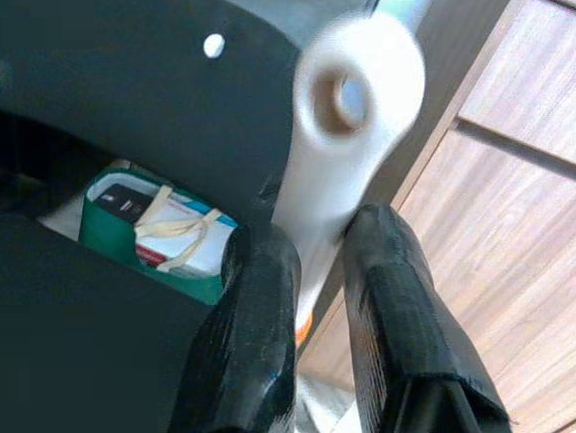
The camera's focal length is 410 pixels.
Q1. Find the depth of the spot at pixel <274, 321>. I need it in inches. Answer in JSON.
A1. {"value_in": 2.4}

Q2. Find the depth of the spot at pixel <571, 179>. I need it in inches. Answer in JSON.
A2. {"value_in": 21.5}

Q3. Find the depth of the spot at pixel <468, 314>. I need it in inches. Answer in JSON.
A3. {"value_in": 28.0}

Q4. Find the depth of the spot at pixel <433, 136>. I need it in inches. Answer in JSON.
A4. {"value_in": 21.6}

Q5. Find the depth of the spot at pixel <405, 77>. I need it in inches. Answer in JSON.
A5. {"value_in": 2.7}

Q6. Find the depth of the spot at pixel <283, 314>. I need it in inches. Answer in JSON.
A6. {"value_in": 2.5}

